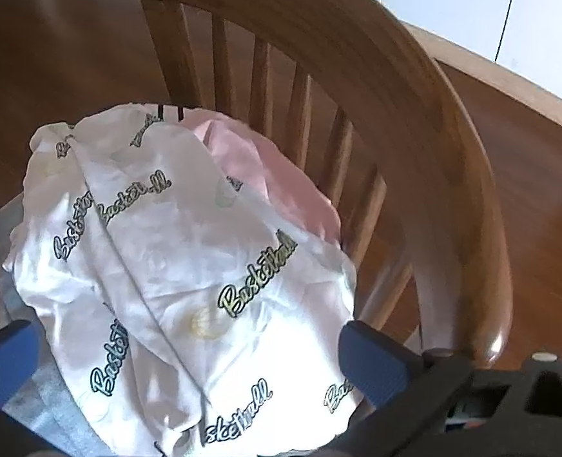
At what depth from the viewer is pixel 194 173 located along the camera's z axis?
1.160ft

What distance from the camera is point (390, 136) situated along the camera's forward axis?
0.25 metres

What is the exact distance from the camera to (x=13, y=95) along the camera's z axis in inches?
53.60

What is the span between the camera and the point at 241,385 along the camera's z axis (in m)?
0.27

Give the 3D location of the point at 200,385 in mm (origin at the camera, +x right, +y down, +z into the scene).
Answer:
(-44, 91, 263)

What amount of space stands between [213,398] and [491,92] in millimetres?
1348

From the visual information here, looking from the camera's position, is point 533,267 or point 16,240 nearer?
point 16,240

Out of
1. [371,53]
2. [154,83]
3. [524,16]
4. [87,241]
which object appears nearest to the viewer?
[371,53]

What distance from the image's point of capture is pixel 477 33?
115.1cm

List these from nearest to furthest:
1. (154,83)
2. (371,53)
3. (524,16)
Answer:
(371,53) → (524,16) → (154,83)

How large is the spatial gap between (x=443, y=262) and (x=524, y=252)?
39.01 inches

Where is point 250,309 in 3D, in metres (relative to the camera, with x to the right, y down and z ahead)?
(-0.018, 0.049, 0.289)

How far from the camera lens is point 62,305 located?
0.32 metres

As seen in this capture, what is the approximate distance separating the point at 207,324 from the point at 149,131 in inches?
7.24

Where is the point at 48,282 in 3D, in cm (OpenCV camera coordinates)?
(-16.8, 4.0, 31.9)

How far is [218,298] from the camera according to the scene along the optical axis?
0.945 feet

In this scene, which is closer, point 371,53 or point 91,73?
point 371,53

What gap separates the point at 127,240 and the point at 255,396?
13.1 cm

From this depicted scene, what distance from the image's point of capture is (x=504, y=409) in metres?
0.07

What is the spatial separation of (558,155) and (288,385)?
123.9cm

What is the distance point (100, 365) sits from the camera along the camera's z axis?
296mm

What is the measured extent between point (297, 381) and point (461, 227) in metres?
0.16

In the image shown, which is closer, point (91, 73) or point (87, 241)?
point (87, 241)
